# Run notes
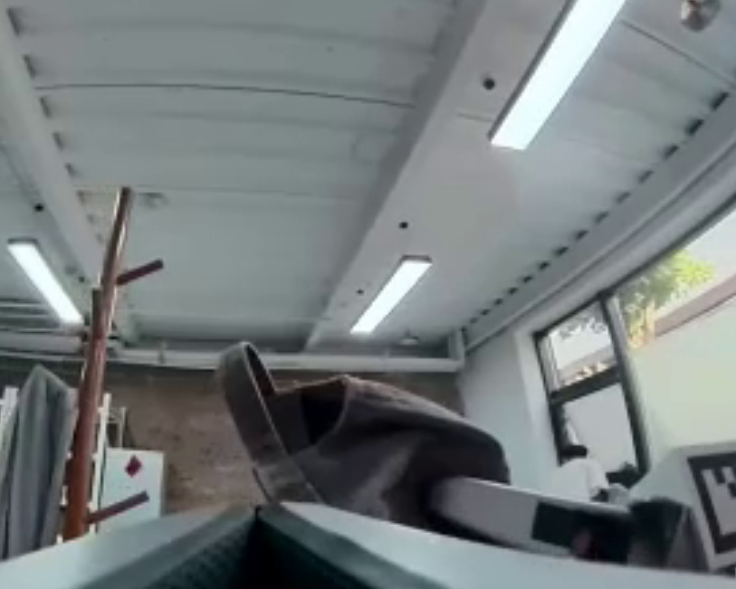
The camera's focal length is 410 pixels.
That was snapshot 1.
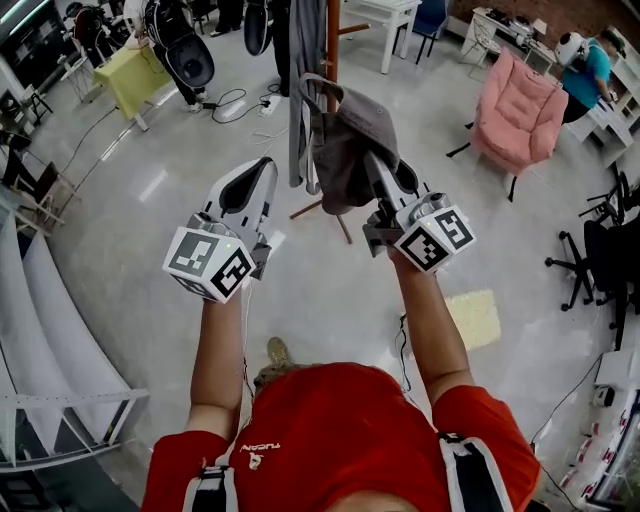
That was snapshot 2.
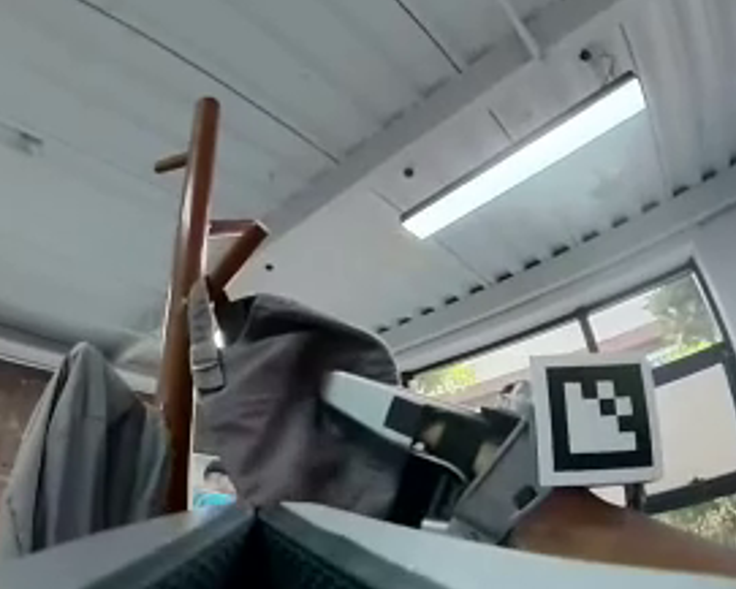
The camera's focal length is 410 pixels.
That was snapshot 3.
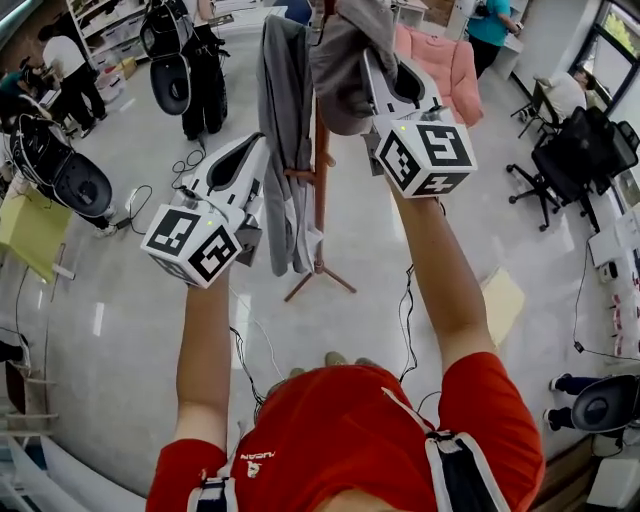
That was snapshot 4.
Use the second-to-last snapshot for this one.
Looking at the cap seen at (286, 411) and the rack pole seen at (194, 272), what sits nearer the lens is the cap.
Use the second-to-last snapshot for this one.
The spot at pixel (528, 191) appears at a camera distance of one hundred one inches.
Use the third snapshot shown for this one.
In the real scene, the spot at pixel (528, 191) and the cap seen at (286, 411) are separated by one hundred four inches, point to point.
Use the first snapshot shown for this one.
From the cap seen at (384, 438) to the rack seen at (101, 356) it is twenty-one inches.
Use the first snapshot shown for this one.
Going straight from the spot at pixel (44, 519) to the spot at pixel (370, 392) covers twenty-one inches.
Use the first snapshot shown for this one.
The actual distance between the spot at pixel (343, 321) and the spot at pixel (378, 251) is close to forty-five inches.
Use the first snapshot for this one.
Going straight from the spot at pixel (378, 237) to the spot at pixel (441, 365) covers ninety-nine inches.
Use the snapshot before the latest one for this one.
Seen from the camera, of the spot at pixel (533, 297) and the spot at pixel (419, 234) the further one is the spot at pixel (533, 297).
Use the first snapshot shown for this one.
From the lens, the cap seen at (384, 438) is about eight inches away.
